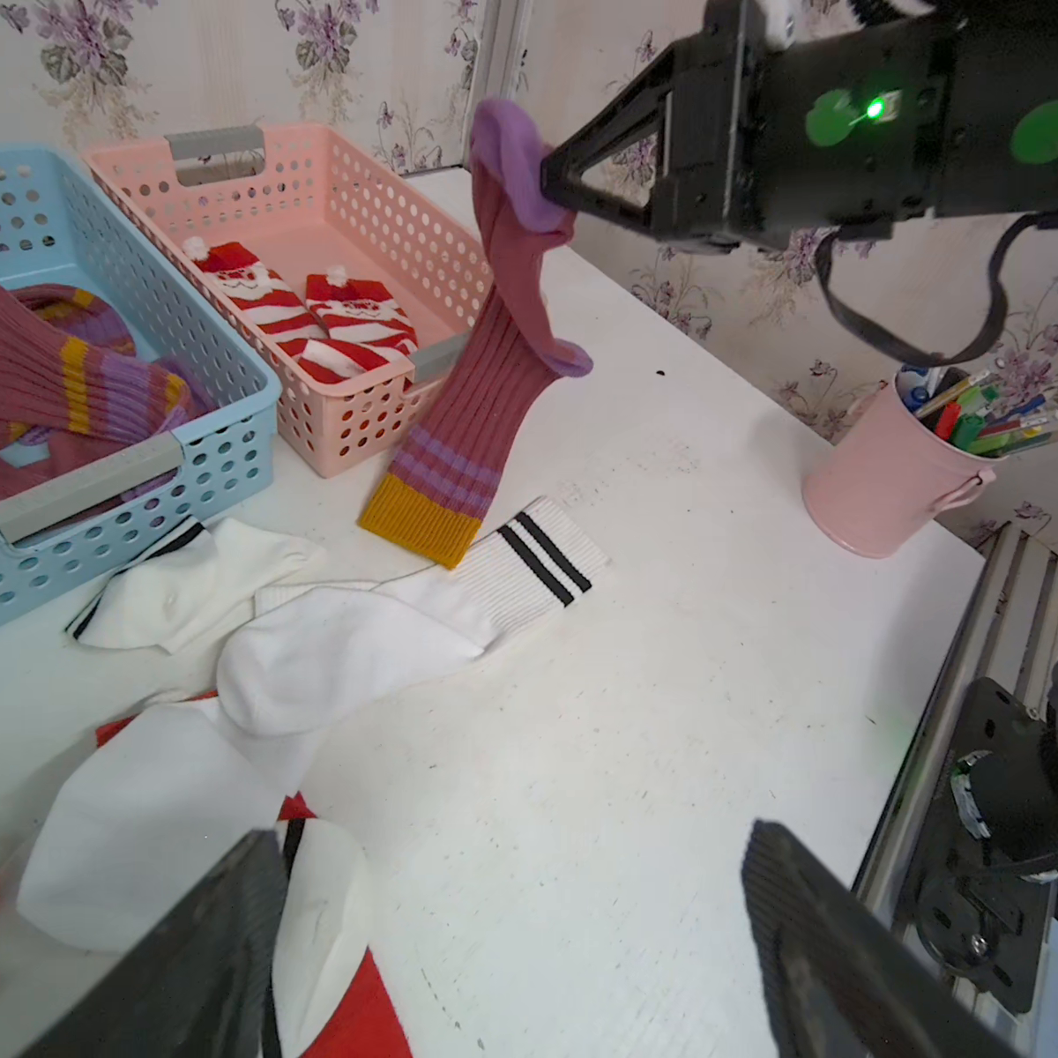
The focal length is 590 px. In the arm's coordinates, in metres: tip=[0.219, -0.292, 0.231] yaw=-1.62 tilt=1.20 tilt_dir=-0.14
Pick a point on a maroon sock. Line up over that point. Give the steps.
Maroon sock: at (488, 394)
Going straight down, the gripper lands at: (401, 993)
Offset right in the image ≈ 0.012 m
Offset up in the image ≈ 0.271 m
Image right, in the arm's axes = (cos(yaw), sin(yaw)) = (cos(-1.62), sin(-1.62)) = (-0.049, -0.999)
Image up, in the arm's axes = (-sin(yaw), cos(yaw)) = (0.999, -0.049)
Move = offset right × image right + offset up × image up = 0.012 × (-0.049, -0.999) + 0.271 × (0.999, -0.049) = (0.270, -0.025) m
Target = tip + move = (0.219, -0.292) + (0.270, -0.025) = (0.489, -0.317) m
Distance to move = √(0.270² + (-0.025)²) = 0.271 m
Already lined up (within 0.02 m)? 0.271 ≥ 0.02, so no
